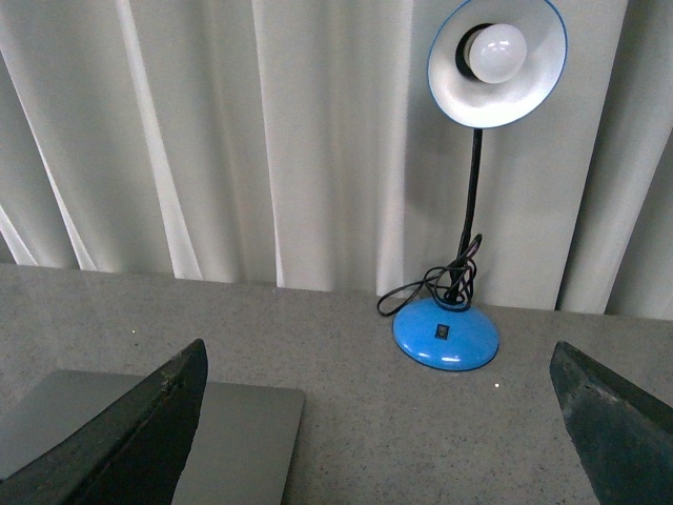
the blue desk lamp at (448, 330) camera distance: 53 cm
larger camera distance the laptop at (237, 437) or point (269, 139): Point (269, 139)
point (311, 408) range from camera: 46 cm
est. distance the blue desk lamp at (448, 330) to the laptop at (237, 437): 28 cm
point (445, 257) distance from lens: 63 cm
